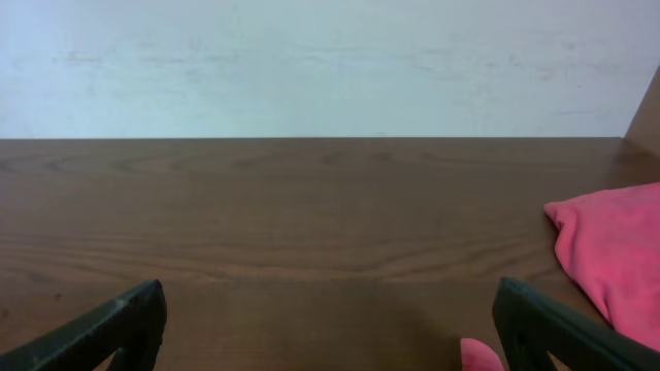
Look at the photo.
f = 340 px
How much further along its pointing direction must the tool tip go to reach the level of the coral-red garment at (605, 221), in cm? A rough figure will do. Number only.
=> 26
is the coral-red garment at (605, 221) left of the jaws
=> no
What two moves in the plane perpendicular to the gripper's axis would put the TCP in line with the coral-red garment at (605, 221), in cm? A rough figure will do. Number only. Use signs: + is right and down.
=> (32, 13)
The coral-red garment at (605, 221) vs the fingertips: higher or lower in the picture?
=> higher
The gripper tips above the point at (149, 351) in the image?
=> yes
